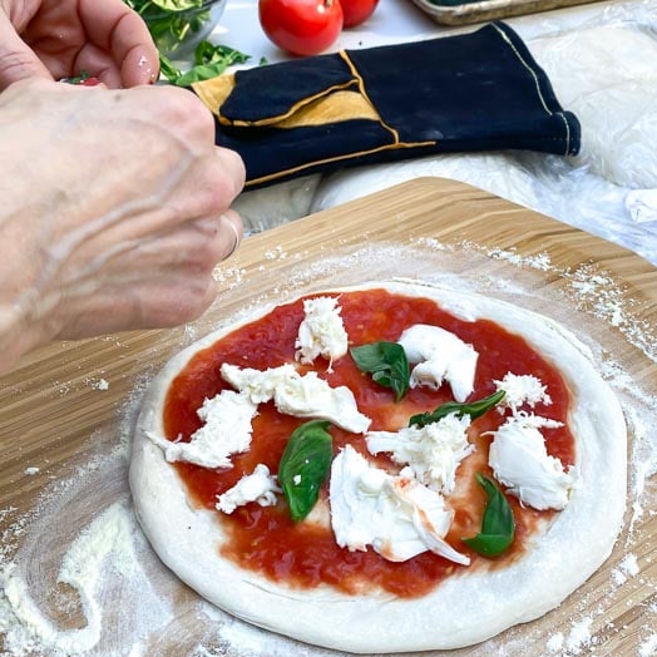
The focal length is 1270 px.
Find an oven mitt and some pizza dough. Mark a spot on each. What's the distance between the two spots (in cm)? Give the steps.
Oven mitt: pixel (389, 105), depth ≈ 98.1 cm
Pizza dough: pixel (458, 589), depth ≈ 71.6 cm
Offset across the image ≈ 32.6 cm
Depth offset = 98.1 − 71.6 = 26.5 cm
Total distance = √(offset across the image² + depth offset²) = √(32.6² + 26.5²) = 42.0 cm
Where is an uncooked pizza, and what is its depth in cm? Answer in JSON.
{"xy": [383, 469], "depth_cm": 76.6}
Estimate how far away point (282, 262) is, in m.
0.894
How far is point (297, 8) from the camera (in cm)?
110.0
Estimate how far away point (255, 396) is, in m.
0.787
